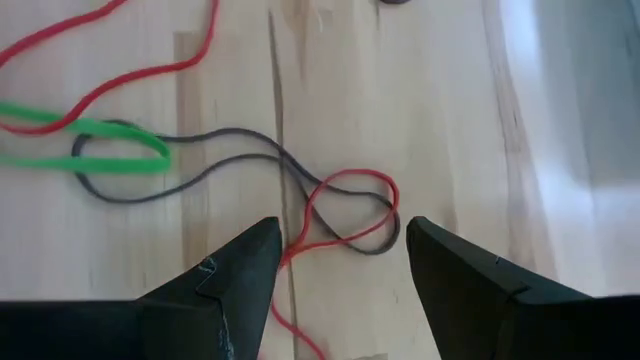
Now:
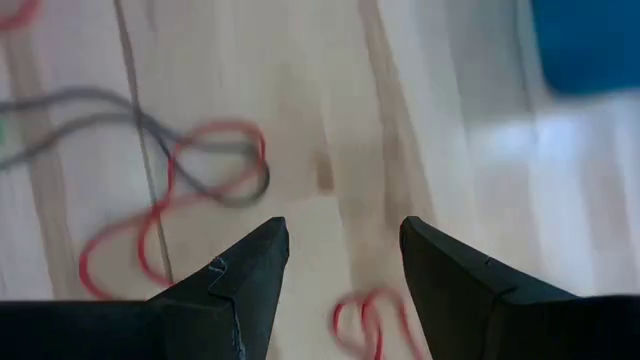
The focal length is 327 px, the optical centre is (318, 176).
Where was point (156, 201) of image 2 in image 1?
[289, 245]
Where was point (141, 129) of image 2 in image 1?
[283, 170]
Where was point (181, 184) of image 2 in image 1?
[315, 228]
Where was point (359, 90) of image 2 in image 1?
[487, 146]
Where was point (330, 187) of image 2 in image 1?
hidden
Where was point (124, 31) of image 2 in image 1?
[277, 77]
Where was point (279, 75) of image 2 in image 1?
[413, 127]
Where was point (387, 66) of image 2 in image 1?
[515, 124]
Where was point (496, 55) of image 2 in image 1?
[625, 118]
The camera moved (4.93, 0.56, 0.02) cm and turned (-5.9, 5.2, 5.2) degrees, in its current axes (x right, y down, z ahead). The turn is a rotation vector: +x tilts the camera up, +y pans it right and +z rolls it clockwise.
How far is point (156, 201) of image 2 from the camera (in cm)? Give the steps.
Match in image 1: (289, 245)
Lens distortion: small
With the camera's turn undone = (289, 245) rotated by (5.9, -5.2, -5.2) degrees = (264, 215)
Parallax in x = 264 - 156 = 108 px
Pixels from centre = 264 - 318 = -54 px
Depth = (focal length · move right - pixels from centre · move ahead) / parallax = (327 · 4.93 - (-54) · 0.02) / 108 = (1612.11 - (-1.08)) / 108 = 1613.19 / 108 = 14.9 cm
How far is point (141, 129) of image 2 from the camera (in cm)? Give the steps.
Match in image 1: (283, 170)
Lens distortion: small
With the camera's turn undone = (283, 170) rotated by (5.9, -5.2, -5.2) degrees = (250, 140)
Parallax in x = 250 - 141 = 109 px
Pixels from centre = 250 - 318 = -68 px
Depth = (focal length · move right - pixels from centre · move ahead) / parallax = (327 · 4.93 - (-68) · 0.02) / 109 = (1612.11 - (-1.36)) / 109 = 1613.47 / 109 = 14.8 cm
